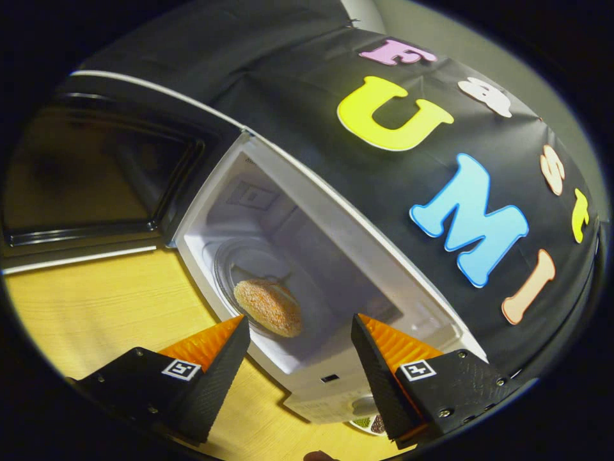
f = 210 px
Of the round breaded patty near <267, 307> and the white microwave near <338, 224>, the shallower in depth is the white microwave.
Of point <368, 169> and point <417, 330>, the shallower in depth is point <417, 330>.
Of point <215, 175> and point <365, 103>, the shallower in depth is point <215, 175>.
